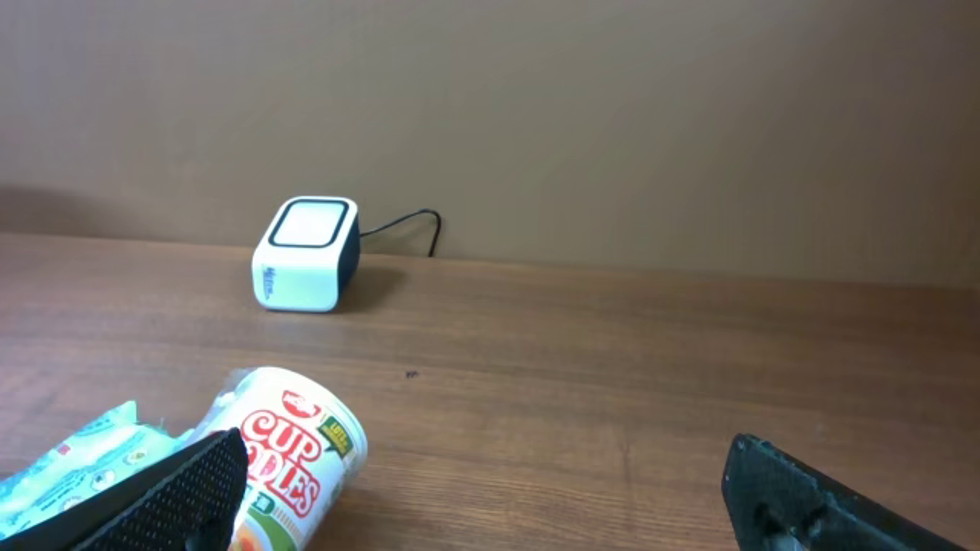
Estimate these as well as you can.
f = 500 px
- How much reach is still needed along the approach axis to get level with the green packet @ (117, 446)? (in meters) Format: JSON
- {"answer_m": 0.154}
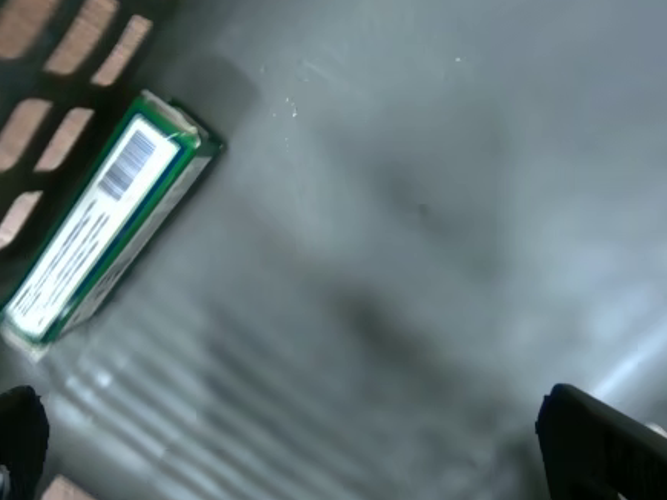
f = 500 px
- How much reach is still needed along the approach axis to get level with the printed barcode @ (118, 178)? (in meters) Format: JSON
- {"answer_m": 0.082}
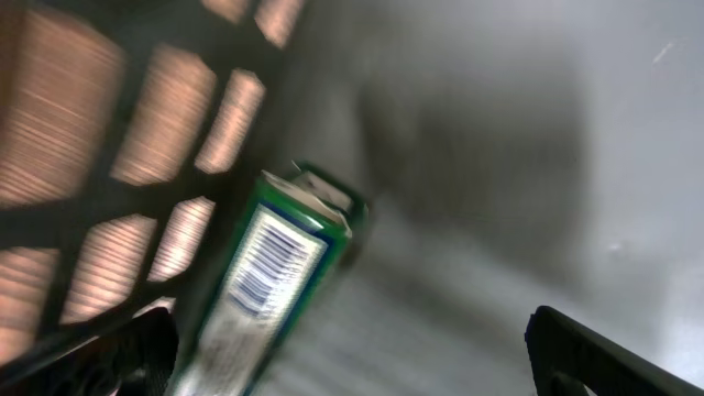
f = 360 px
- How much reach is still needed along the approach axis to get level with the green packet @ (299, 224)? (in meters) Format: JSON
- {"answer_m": 0.006}
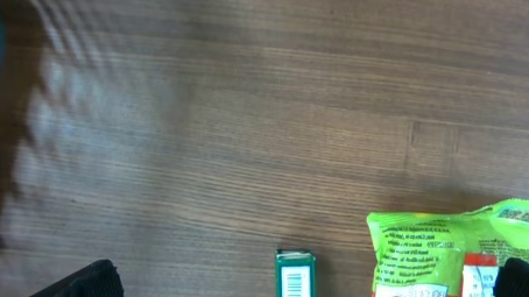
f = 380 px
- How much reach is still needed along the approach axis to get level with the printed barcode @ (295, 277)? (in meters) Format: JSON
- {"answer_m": 0.101}
